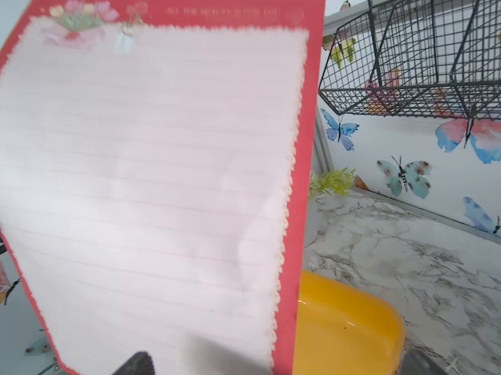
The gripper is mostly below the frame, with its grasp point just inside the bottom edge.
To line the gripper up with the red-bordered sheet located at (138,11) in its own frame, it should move 5.9cm to the left and 10.7cm up.
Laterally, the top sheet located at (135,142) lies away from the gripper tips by 5.2cm to the left.
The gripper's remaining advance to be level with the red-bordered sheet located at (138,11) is 8.1cm.
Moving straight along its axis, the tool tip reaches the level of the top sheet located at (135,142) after 4.0cm.
